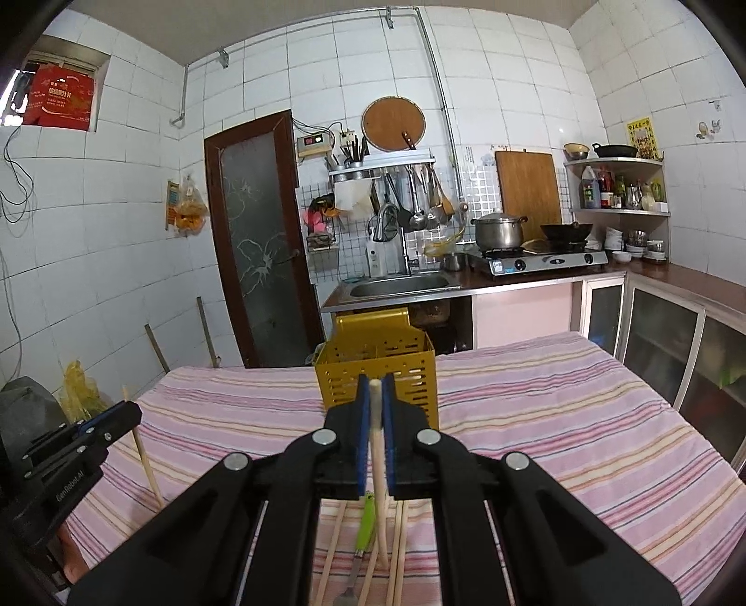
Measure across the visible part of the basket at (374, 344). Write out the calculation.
Real span ≈ 15.0 cm
Edge pixels: (316, 371), (435, 367)
Span in the image = sqrt((435 - 316)^2 + (371 - 367)^2) = 119 px
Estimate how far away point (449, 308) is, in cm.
127.4
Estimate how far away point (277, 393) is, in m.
0.528
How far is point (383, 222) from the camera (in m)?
1.494
